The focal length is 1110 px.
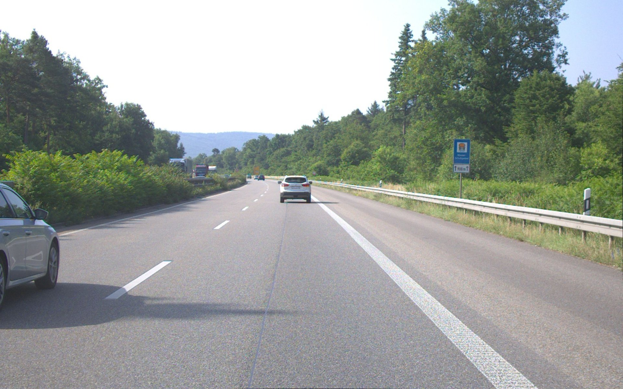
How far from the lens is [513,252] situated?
72.4ft

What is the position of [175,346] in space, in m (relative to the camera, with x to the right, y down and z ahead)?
(-1.18, 1.37, 9.81)

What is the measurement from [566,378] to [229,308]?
16.6ft

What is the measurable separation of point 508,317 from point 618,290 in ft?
11.4

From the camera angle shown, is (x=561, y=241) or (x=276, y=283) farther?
(x=561, y=241)

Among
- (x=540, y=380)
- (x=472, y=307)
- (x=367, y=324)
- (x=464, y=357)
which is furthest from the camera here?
(x=472, y=307)

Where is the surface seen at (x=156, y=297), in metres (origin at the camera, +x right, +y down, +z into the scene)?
(-1.89, 1.31, 13.72)

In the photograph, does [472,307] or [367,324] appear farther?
[472,307]

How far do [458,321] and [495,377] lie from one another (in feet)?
10.7

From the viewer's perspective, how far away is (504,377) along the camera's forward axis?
8478 millimetres

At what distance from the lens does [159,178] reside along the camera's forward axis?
171 ft

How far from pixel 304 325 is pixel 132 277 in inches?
229

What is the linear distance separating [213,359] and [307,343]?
1.14 metres

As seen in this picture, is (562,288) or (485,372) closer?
(485,372)

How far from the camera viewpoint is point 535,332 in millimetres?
10873

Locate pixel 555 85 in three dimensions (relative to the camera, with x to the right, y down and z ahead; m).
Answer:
(16.35, -6.98, 73.92)

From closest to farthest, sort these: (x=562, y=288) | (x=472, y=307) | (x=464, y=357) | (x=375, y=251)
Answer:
(x=464, y=357)
(x=472, y=307)
(x=562, y=288)
(x=375, y=251)

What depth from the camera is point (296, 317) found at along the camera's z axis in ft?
38.8

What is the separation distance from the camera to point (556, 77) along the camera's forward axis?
247ft

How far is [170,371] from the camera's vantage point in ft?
28.2

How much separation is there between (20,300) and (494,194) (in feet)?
93.2

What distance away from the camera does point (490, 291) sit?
14.7m

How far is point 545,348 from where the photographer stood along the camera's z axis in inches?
387
